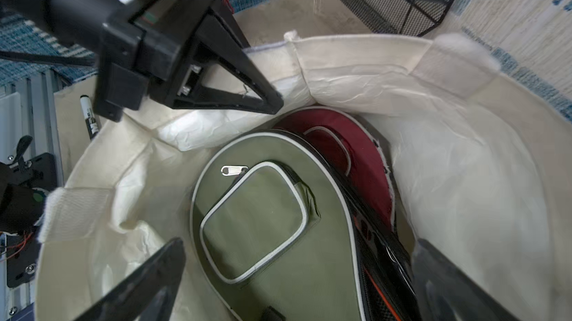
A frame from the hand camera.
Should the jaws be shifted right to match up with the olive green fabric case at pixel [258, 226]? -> No
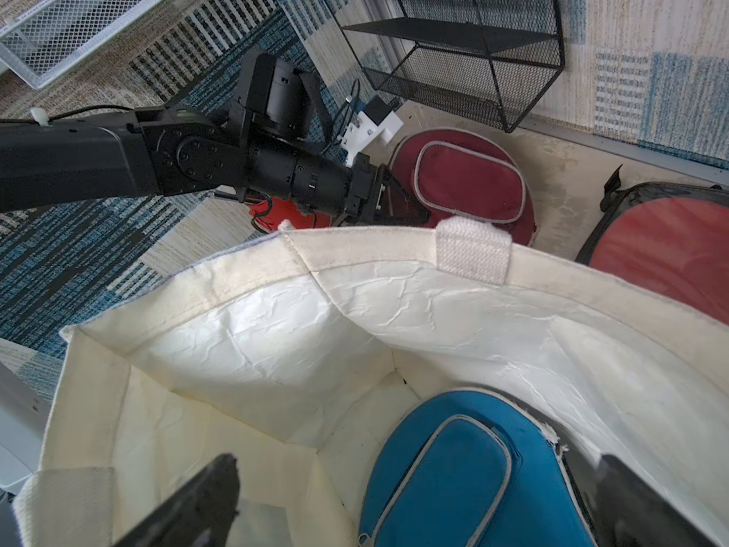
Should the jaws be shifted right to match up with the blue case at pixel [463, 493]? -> Yes
